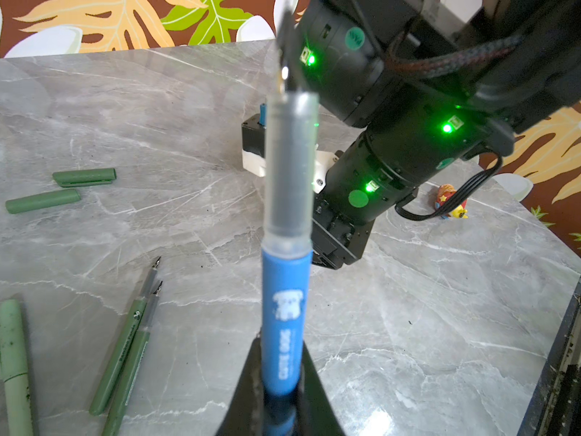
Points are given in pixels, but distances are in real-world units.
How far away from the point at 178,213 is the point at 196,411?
18.3 cm

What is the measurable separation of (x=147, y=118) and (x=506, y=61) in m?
0.382

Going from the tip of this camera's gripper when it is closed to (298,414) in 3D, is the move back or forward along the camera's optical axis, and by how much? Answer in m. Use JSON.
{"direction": "back", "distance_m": 0.024}

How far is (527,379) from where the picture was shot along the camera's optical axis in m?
0.312

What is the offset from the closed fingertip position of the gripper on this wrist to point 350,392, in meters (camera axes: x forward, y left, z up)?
(0.150, -0.064, -0.110)

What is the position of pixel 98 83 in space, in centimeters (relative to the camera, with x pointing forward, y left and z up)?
(34.3, 28.4, 18.5)

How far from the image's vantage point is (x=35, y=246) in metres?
0.222

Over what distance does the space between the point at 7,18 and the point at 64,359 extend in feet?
1.363

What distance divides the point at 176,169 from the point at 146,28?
0.277m

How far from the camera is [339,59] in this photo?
13.9 cm

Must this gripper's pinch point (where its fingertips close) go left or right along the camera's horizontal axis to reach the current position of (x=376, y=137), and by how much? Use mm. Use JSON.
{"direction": "right", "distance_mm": 63}

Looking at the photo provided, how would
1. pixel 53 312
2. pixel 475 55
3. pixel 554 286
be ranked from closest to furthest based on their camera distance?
1. pixel 475 55
2. pixel 53 312
3. pixel 554 286

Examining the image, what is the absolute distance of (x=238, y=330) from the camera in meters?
0.242

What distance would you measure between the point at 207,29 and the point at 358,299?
1.719 ft

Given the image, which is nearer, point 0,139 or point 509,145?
point 509,145

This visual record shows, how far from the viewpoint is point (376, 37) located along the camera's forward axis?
13.2 centimetres

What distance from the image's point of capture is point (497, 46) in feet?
0.354

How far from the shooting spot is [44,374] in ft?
0.601

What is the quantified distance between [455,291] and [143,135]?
469 millimetres

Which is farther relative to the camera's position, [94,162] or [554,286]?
[554,286]

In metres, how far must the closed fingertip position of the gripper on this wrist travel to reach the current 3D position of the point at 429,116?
0.143

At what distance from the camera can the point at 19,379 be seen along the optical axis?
0.562 feet

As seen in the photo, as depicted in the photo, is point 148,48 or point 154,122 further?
point 148,48

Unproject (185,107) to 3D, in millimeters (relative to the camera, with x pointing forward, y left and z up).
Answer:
(370, 165, 161)

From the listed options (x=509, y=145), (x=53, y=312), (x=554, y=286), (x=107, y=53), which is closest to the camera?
(x=509, y=145)

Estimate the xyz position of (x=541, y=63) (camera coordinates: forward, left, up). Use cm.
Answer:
(10.2, -9.9, 5.7)

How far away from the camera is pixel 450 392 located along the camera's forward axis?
275 mm
